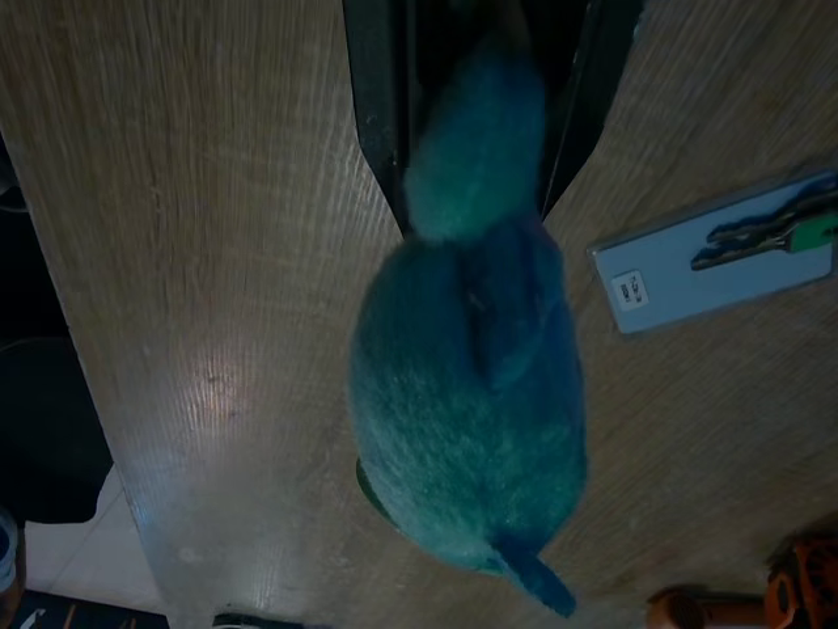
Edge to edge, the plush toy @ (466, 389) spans 3 centimetres.
